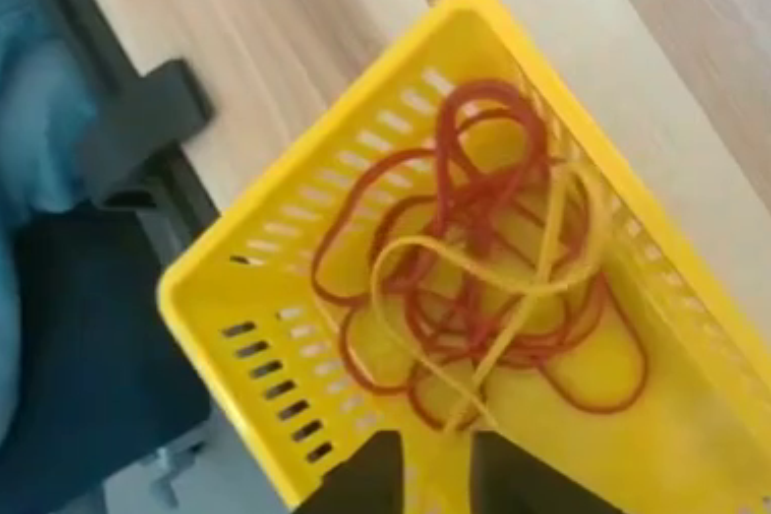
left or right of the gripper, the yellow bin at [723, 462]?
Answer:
Right
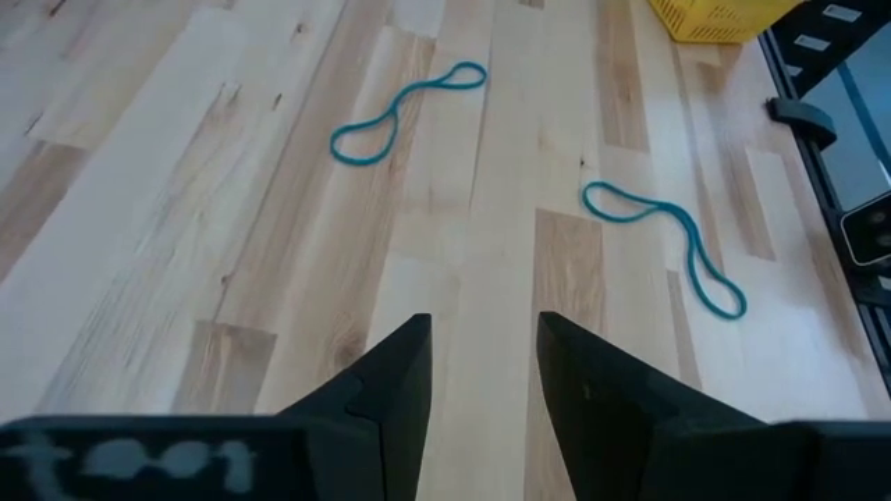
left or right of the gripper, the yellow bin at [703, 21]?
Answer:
Right
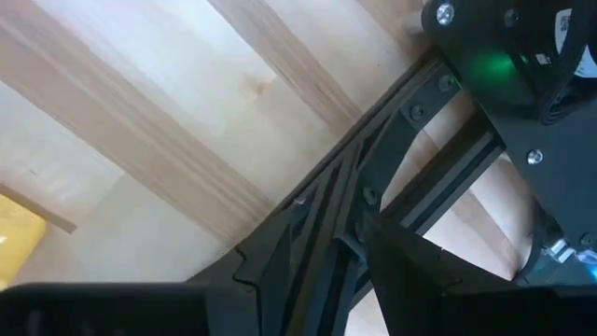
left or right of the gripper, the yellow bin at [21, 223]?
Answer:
Left
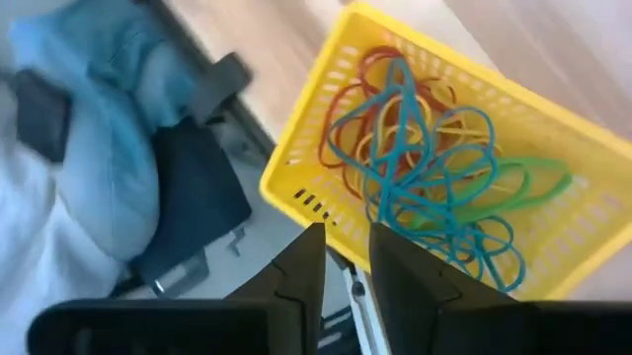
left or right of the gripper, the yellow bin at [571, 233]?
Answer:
Right
